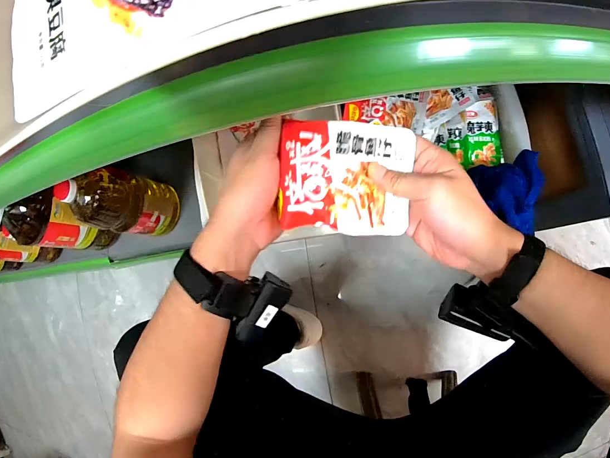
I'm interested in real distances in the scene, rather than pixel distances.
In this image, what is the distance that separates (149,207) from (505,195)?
0.583 m

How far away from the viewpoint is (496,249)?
227 millimetres

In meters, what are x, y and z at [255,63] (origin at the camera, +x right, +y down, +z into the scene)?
(-0.029, -0.090, 0.170)

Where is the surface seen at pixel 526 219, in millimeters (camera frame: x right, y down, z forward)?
(302, -11, 396)

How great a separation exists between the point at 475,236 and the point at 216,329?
0.735ft

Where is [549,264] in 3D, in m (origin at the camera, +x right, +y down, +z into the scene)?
(0.187, 0.029, 0.213)

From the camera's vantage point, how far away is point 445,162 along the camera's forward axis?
0.823 ft

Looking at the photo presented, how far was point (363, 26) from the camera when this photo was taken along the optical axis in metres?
0.155

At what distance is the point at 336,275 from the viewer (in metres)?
0.767

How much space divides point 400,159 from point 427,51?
0.120 m

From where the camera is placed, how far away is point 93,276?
0.901 meters

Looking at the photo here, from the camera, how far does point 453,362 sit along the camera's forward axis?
26.82 inches

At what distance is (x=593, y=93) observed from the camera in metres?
0.290

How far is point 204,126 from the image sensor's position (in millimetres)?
202

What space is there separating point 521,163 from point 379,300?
44.0cm

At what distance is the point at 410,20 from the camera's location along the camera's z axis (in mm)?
151

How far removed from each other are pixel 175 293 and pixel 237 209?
88 mm
